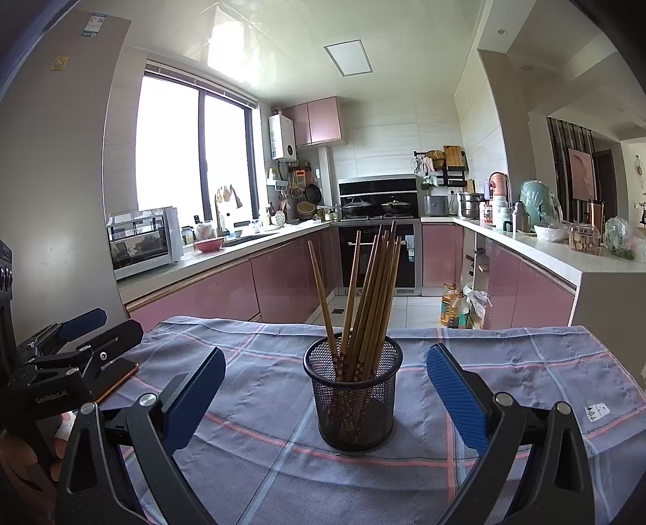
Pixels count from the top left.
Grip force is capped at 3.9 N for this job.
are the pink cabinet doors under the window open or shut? They're shut.
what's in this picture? A kitchen with pink cabinets and white counters, seen past black and blue gripper jaws, with a cup of wooden sticks on the table in front.
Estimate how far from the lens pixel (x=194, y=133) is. Around 1.51 m.
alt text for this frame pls Gripper view of a mesh cup of chopsticks on a cloth-covered table in a kitchen.
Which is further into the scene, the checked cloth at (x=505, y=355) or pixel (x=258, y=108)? Pixel (x=258, y=108).
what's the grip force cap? The cap is 3.9 N.
